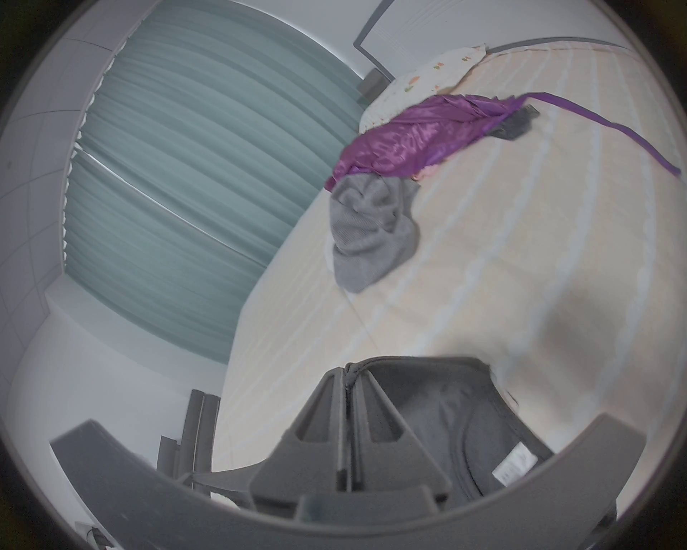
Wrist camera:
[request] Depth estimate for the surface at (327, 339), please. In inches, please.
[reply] 12.5 inches
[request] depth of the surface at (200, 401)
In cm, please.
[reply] 152.7 centimetres
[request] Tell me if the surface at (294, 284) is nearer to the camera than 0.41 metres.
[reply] no
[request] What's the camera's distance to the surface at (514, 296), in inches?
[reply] 5.1 inches
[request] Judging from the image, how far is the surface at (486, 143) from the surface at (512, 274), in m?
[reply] 0.244 metres
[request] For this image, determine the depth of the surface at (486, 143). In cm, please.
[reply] 21.7 centimetres
